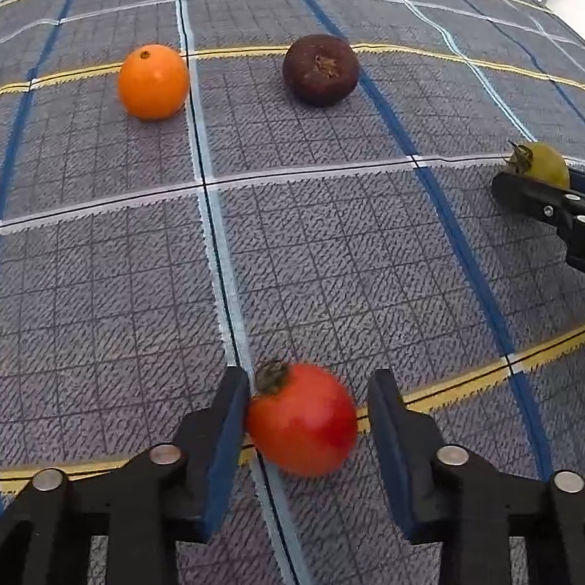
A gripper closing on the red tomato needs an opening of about 3 cm.
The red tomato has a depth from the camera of 10 cm.
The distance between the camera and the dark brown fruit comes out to 19 cm.
